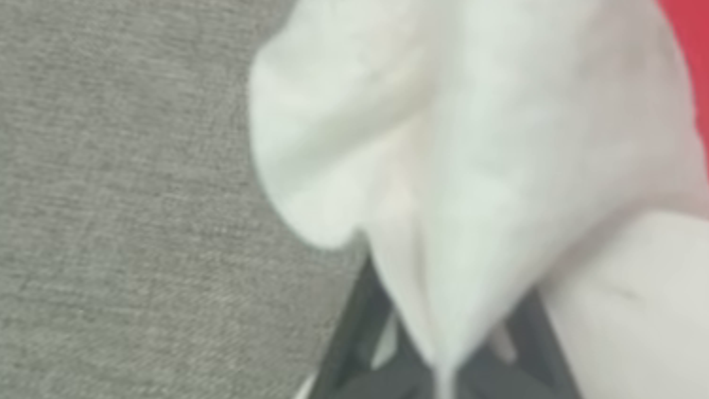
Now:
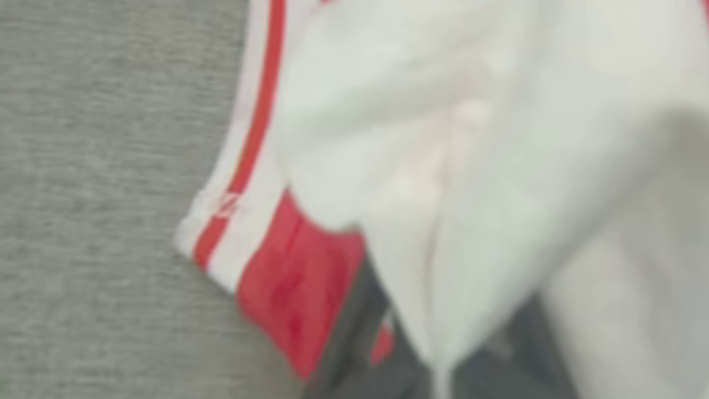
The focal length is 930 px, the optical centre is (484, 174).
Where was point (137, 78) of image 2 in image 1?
out of view
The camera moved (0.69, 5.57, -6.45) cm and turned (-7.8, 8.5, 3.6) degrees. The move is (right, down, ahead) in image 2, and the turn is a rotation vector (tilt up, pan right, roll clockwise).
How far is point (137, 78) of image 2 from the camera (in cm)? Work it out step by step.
Match in image 1: out of view, so can't triangulate
Estimated depth ≈ 19.5 cm
